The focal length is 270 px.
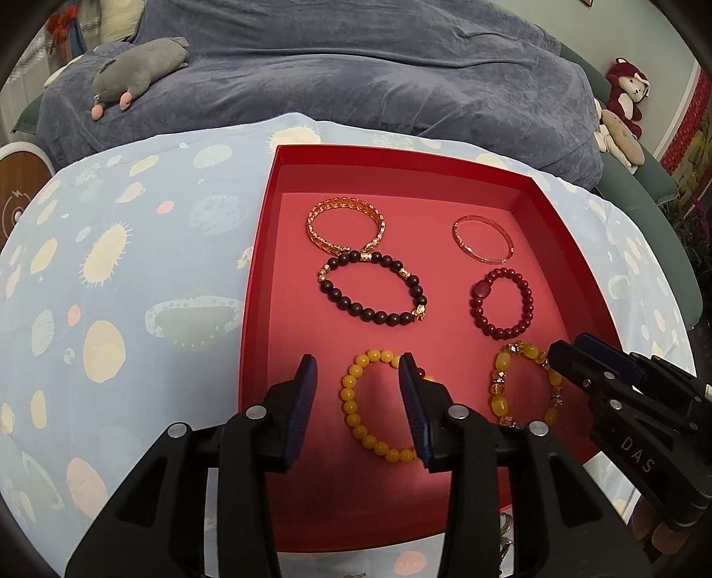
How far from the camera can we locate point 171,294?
0.16m

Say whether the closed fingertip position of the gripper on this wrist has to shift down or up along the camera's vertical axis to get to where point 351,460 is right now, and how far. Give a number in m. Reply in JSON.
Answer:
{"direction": "down", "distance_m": 0.055}

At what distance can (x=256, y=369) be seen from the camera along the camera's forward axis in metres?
0.12

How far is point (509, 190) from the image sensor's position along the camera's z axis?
0.23 m

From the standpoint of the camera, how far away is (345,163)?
20.3 cm

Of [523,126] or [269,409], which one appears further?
[523,126]

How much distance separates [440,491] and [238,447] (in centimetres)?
11.9

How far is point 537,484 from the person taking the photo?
0.141 ft

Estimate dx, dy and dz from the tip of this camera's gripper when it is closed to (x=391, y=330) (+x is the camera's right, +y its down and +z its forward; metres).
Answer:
(0.022, -0.009, 0.037)

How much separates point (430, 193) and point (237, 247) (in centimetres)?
17.2

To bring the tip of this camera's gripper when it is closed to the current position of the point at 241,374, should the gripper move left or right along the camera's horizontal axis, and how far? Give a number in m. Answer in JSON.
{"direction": "left", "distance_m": 0.043}

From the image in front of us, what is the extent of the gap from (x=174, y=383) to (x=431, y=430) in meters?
0.14

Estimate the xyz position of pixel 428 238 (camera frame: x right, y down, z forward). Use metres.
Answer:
(0.058, -0.041, 0.213)

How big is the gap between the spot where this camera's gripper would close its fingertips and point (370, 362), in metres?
0.03

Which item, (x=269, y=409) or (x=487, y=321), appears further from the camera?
(x=487, y=321)

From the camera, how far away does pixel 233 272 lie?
174 millimetres

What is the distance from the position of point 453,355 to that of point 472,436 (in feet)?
0.34

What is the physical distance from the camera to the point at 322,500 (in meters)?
0.11

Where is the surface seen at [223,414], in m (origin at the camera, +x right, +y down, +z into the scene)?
(-0.073, 0.069, 0.126)

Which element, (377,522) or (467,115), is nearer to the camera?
(377,522)

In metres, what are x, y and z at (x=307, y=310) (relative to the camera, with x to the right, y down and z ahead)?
(-0.030, 0.013, 0.167)

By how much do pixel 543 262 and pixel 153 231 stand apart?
35.1 centimetres

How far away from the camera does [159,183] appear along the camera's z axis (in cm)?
21.6

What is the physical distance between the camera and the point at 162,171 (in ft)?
0.75

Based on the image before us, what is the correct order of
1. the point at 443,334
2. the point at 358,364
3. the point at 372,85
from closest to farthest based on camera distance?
1. the point at 358,364
2. the point at 443,334
3. the point at 372,85

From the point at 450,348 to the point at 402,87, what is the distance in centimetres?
73.9

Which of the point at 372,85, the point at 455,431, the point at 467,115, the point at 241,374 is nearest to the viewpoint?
the point at 455,431
